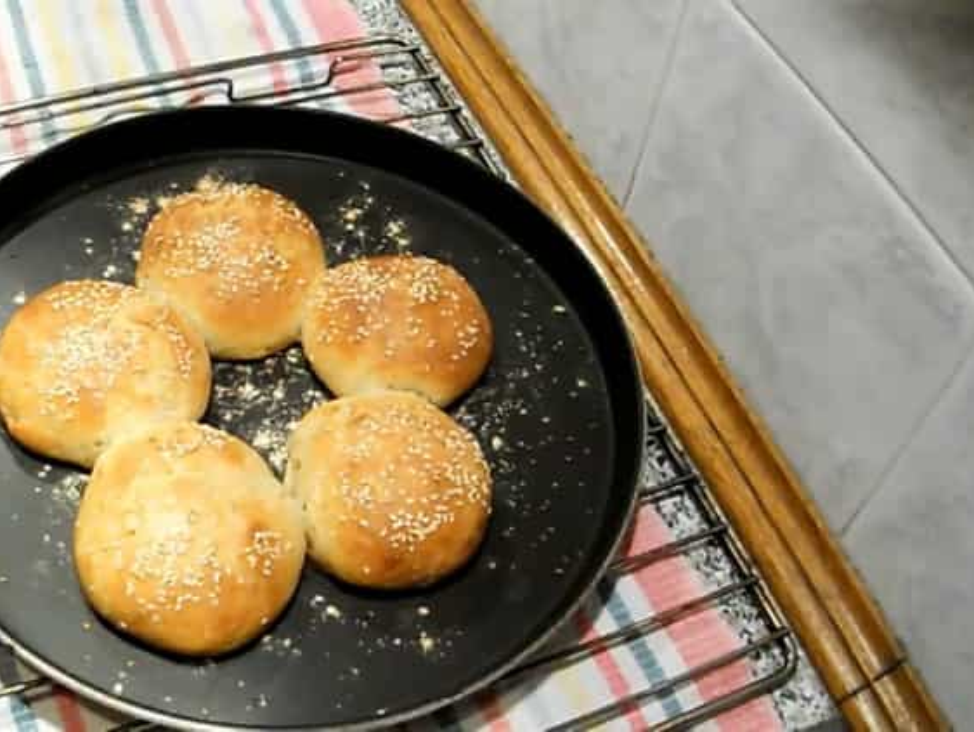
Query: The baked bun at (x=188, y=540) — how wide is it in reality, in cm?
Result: Just about 9.0 cm.
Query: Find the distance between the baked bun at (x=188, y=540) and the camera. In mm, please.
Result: 764 mm or so.
